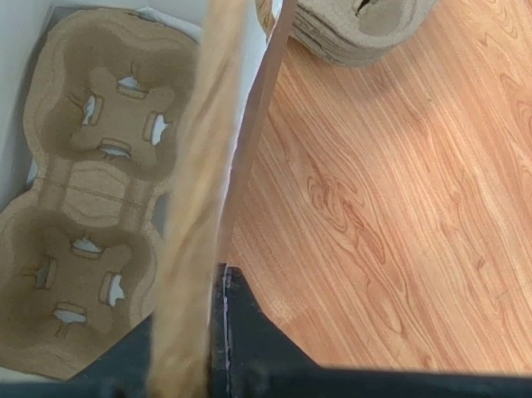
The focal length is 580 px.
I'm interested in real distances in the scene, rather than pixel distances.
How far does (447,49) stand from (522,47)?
0.209 feet

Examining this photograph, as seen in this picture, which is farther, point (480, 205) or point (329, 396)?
point (480, 205)

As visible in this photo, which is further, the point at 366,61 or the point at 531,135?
the point at 531,135

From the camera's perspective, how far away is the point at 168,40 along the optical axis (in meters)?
0.324

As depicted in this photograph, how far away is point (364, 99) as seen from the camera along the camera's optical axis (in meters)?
0.433

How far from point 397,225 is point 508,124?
12.1cm

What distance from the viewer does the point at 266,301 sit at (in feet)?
1.330

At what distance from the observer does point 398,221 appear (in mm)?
435

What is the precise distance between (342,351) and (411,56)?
0.730 ft

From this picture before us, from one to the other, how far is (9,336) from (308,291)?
20.1 centimetres

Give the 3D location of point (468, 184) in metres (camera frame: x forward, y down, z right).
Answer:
(0.452, -0.011, 0.150)

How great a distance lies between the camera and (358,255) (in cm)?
42.5

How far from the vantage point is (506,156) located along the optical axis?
0.462 metres

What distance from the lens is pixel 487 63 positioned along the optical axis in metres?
0.461

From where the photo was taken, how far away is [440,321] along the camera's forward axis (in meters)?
0.440

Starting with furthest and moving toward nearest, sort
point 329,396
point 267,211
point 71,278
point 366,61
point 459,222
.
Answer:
1. point 459,222
2. point 267,211
3. point 366,61
4. point 71,278
5. point 329,396

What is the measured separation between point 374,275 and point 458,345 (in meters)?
0.085

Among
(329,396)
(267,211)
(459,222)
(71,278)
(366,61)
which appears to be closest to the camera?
(329,396)

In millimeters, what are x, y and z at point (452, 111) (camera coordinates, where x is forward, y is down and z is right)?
(451, -65, 138)

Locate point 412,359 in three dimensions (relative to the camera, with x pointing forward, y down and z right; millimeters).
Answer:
(432, 118, 105)

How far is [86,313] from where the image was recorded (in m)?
0.327

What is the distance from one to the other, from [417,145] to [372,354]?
0.157 metres

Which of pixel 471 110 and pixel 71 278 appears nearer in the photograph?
pixel 71 278
